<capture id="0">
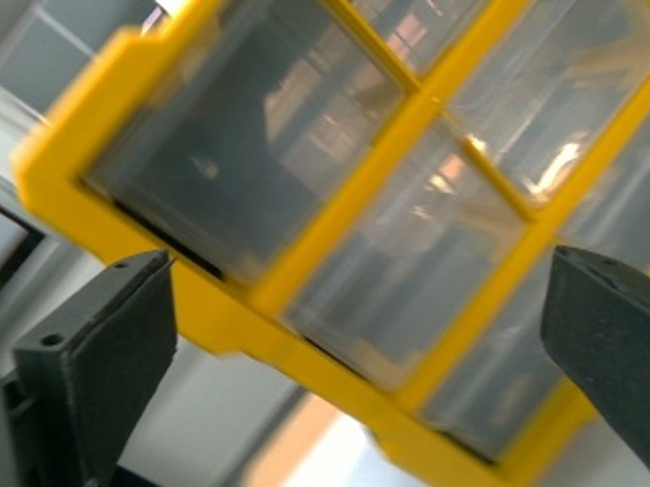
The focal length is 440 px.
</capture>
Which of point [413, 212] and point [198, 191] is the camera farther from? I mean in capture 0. Measured from the camera, the farther of point [413, 212] and point [198, 191] is point [413, 212].
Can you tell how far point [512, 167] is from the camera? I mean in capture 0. Along the camera's viewing axis, point [512, 167] is 22.2 cm out.
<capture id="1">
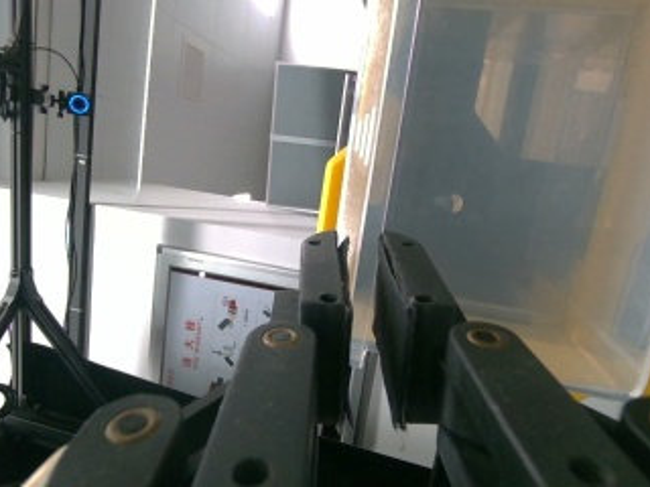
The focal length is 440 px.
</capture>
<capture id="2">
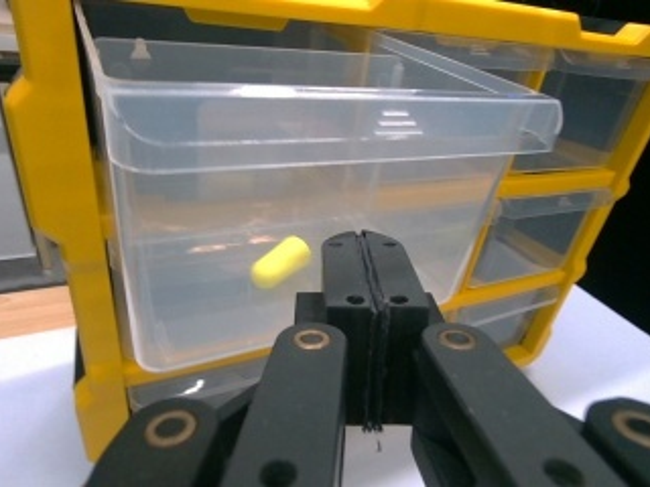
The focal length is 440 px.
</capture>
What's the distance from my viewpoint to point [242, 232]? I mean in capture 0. From where the picture was taken, point [242, 232] is about 18.5 cm away.
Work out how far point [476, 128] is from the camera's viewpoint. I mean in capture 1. From the lens, point [476, 128] is about 15.3 cm away.
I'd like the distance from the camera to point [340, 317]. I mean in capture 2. The camera's distance to point [340, 317] comes out to 8.3 cm.
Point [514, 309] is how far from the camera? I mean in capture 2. In camera coordinates, point [514, 309] has a depth of 37.2 cm.
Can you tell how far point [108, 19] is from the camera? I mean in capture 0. Along the camera's viewing axis, point [108, 19] is 164.6 cm out.
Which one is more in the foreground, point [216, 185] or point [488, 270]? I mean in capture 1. Looking at point [216, 185] and point [488, 270], the camera sits closer to point [488, 270].
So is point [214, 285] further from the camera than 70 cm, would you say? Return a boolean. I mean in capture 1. true
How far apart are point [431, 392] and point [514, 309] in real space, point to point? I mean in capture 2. Measured in 3D, the distance from point [431, 392] to point [514, 309] is 33.5 cm.
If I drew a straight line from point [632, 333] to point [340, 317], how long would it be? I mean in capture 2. Point [340, 317] lies at a distance from point [632, 333] of about 58.1 cm.
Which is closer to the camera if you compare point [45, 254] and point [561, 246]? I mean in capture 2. Checking point [45, 254] against point [561, 246], the one with less depth is point [561, 246].
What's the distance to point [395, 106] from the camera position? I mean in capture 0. From the look of it, point [395, 106] is 19.6 cm from the camera.
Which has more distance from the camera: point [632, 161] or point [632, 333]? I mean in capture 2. Comparing point [632, 333] with point [632, 161], the object at greater depth is point [632, 333].
